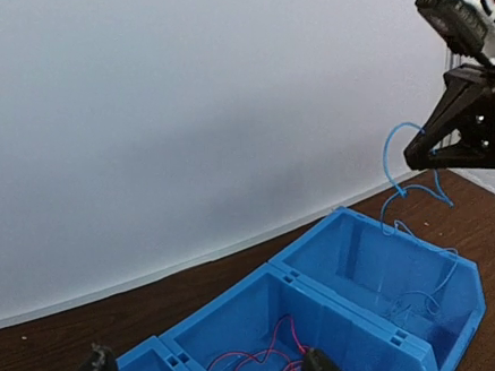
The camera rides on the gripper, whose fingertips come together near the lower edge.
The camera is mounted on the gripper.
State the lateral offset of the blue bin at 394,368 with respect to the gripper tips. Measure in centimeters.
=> 17.9 cm right
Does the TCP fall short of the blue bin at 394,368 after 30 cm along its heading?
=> no
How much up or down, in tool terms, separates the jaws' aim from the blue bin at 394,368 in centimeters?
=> 20.8 cm down
